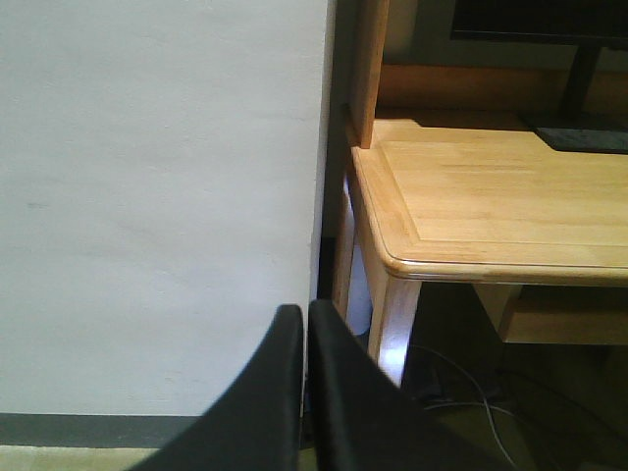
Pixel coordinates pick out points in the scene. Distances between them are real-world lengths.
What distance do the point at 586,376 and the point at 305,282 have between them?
87.1 cm

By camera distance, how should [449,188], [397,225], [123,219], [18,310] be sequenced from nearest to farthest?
[397,225] < [449,188] < [123,219] < [18,310]

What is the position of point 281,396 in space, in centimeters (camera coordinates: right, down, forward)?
(-0.3, 2.8, 7.6)

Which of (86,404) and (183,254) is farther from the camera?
(86,404)

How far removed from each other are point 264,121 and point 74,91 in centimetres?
26.8

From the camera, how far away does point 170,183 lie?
769 millimetres

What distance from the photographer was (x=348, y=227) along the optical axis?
2.606 ft

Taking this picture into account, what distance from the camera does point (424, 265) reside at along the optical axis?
0.483 metres

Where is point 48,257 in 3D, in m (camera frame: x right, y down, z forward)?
(-0.436, 0.070, 0.837)

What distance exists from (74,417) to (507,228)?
853 mm

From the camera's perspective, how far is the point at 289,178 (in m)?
0.667

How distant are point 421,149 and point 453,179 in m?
0.088

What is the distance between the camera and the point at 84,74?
26.57 inches

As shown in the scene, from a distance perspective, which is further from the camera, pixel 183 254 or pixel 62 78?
pixel 183 254

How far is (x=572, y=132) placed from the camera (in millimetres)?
766

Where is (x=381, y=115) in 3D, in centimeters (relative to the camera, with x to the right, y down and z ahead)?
(12.8, -16.6, 80.2)

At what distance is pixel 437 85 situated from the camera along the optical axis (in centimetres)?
84.9

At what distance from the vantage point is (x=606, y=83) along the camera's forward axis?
34.54 inches

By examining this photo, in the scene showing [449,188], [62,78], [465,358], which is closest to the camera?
[449,188]

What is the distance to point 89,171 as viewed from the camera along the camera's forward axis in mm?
753

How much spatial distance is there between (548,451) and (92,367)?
38.90 inches

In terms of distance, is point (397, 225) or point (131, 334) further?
point (131, 334)

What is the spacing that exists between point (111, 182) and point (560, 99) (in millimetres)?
776
